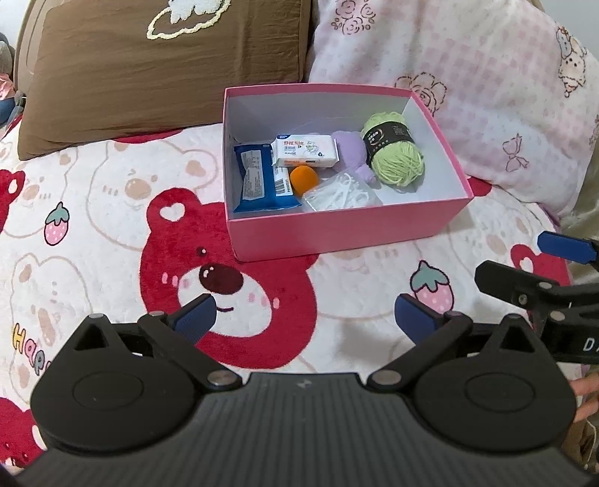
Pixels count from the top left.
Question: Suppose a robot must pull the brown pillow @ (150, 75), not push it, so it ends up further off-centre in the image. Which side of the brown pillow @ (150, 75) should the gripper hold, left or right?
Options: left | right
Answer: left

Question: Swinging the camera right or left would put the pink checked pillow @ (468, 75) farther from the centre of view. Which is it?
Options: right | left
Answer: left

